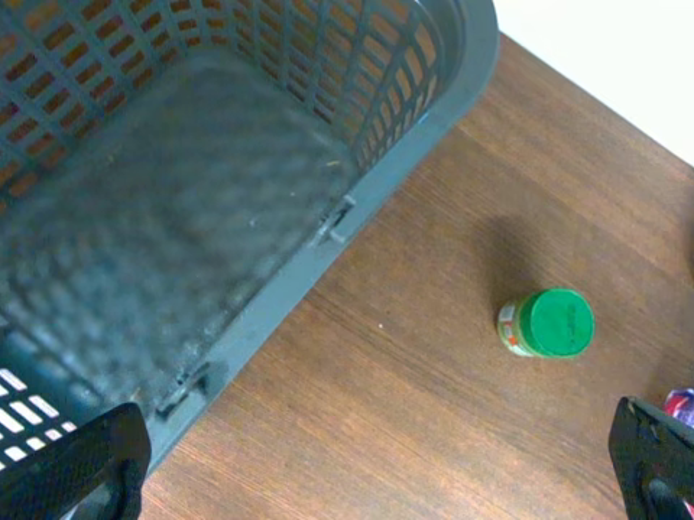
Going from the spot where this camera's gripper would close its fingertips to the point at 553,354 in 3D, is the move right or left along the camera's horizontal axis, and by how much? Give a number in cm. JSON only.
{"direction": "right", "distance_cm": 18.9}

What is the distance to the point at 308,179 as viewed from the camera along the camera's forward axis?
495 mm

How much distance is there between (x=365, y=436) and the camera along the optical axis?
47.9 cm

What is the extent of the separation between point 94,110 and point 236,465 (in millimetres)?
366

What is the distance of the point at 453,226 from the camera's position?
20.84 inches

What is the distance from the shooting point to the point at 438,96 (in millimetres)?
235

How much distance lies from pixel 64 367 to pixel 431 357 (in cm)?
35.3

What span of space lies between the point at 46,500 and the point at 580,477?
0.548 meters

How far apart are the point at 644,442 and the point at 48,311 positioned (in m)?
0.501

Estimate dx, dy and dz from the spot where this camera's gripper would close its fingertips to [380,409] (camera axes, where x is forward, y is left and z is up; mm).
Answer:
(390, -29, -121)

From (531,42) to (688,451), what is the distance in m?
0.615

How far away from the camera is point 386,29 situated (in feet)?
1.137

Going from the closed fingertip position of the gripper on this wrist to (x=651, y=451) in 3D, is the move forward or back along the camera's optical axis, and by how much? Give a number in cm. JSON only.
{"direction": "back", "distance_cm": 1.8}

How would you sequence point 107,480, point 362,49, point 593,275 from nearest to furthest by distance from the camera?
point 107,480
point 362,49
point 593,275

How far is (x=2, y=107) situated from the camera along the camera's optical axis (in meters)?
0.380

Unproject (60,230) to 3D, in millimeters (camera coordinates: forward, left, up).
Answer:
(469, 273, 28)

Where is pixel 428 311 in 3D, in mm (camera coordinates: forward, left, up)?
(509, -90, -56)

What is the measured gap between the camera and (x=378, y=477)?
0.473m

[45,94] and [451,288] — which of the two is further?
[451,288]

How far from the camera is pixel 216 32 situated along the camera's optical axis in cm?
49.3

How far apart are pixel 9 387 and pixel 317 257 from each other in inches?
13.27

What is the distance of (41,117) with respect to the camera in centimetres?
41.0

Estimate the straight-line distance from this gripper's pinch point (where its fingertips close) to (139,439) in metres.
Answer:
0.048

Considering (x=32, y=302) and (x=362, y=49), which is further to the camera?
(x=32, y=302)

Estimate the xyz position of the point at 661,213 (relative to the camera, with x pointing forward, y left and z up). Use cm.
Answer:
(55.4, -39.4, 5.9)

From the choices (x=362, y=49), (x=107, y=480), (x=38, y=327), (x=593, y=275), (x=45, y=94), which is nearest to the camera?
(x=107, y=480)
